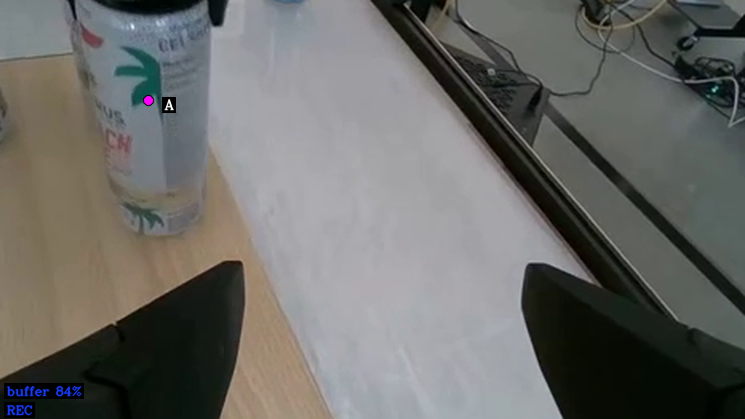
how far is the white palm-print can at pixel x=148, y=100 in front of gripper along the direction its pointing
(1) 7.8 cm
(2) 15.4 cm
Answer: 2
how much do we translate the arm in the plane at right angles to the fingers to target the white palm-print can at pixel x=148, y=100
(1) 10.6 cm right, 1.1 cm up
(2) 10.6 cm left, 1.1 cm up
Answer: 2
